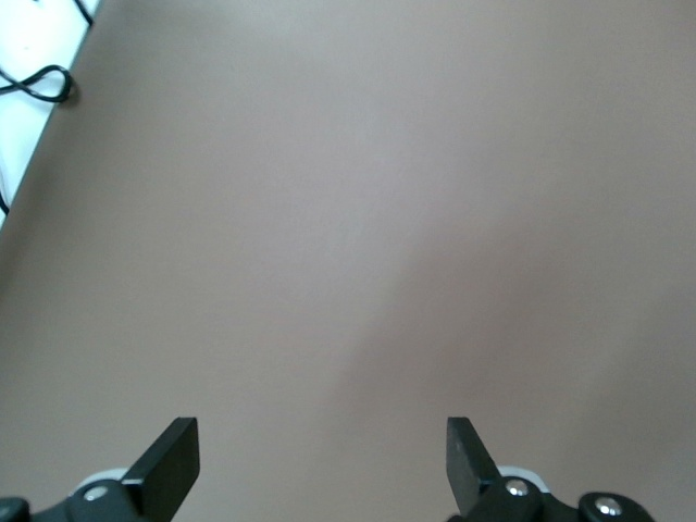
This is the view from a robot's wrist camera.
Can you tell how far the spot at pixel (283, 439) is from the camera?
=> 43.6 cm.
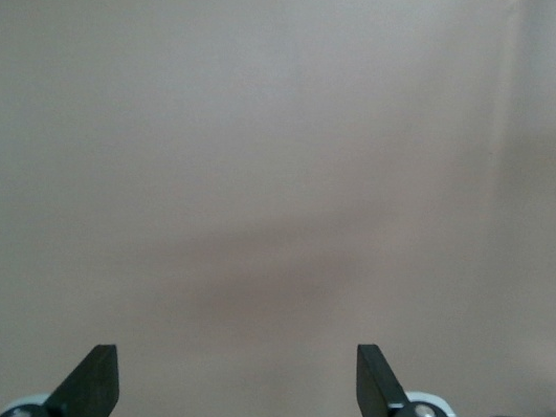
Can you tell how far the spot at pixel (207, 20) is from the camera?
=> 56.1 cm.
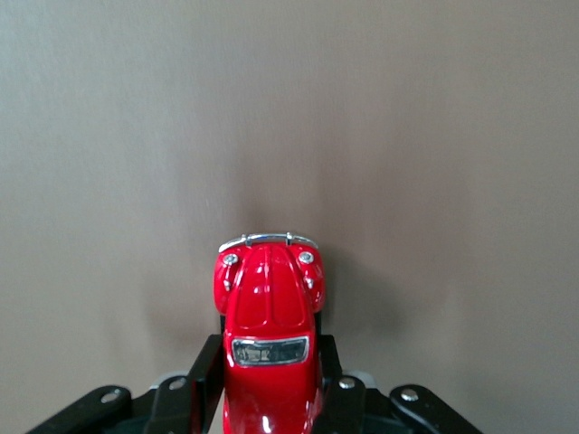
Can you tell how far the spot at pixel (285, 409) is from the camera?
=> 12.8 cm.
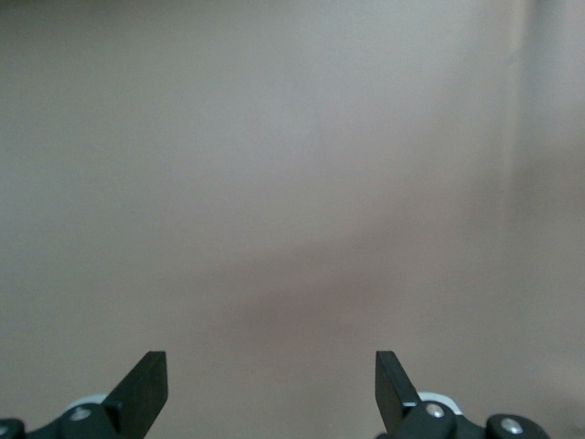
Can you tell how far the spot at pixel (235, 257) is from the camera?
=> 58.4 cm.
